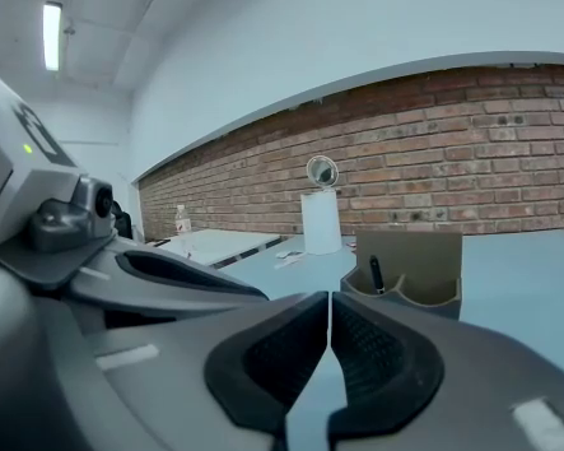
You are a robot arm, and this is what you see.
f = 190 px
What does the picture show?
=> A robot gripper's view of a pale blue table holding an open compartmented holder, a white cylinder and a few other items, with a brick wall behind.
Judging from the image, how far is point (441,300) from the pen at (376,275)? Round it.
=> 10 cm.
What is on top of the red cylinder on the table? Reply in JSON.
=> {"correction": "the cylinder is white, not red", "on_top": "a round object with a pale rim"}
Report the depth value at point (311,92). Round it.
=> 68 cm.
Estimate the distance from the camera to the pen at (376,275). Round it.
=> 22 cm.
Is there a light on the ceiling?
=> Yes, a bright ceiling light is visible at the upper left.
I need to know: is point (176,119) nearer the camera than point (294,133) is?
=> No.
